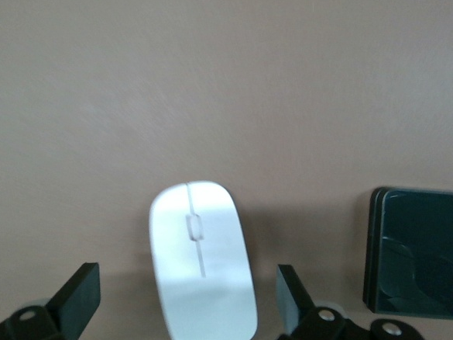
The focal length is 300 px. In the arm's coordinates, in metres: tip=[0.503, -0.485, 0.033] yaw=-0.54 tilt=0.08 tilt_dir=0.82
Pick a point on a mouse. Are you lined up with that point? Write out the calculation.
Mouse: at (204, 280)
Spot straight below the gripper: (190, 256)
Error right in the picture ≈ 0.009 m
Error up in the picture ≈ -0.015 m
Picture right, in the arm's axes = (cos(yaw), sin(yaw)) = (cos(-0.54), sin(-0.54)) = (0.858, -0.514)
Picture up, in the arm's axes = (-sin(yaw), cos(yaw)) = (0.514, 0.858)
Move = error right × picture right + error up × picture up = 0.009 × (0.858, -0.514) + (-0.015) × (0.514, 0.858) = (0.000, -0.017) m
New position = tip + move = (0.503, -0.485) + (0.000, -0.017) = (0.503, -0.502) m
Distance to move = √(0.000² + (-0.017)²) = 0.017 m
Lined up (within 0.02 m)? 0.017 < 0.02, so yes
